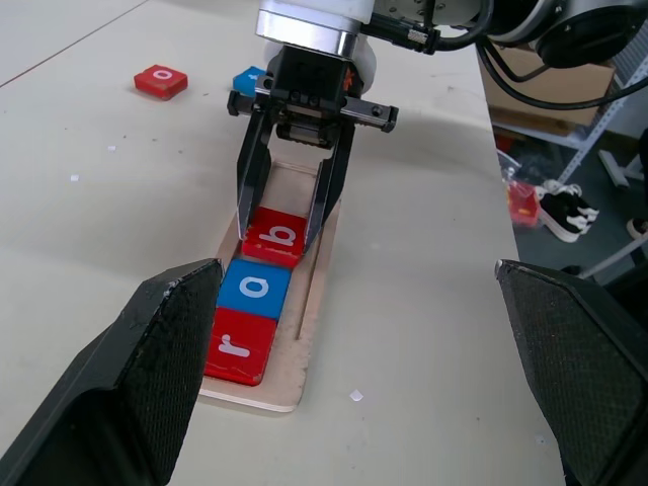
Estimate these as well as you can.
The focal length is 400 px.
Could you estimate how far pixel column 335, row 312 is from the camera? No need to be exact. 20 cm
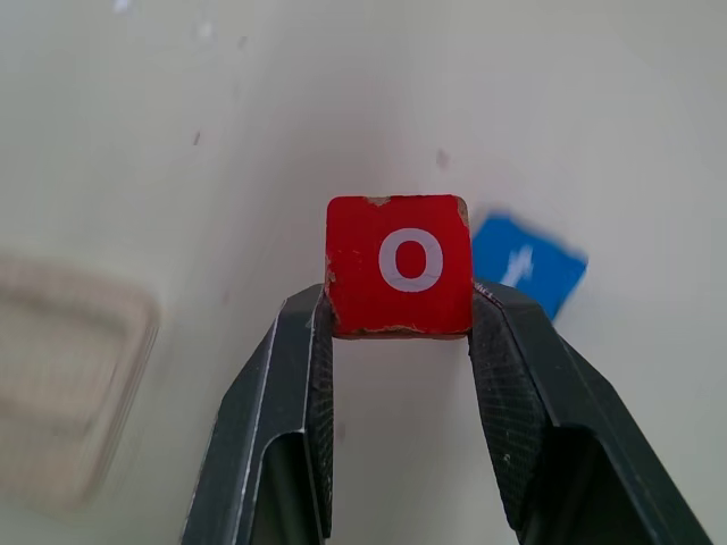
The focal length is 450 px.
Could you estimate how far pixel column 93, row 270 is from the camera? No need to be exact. 14 cm
